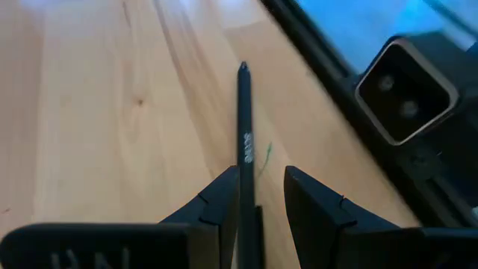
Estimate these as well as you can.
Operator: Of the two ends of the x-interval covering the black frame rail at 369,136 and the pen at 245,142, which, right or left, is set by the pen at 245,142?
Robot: left
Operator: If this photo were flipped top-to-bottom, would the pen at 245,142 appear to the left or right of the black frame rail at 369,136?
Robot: left
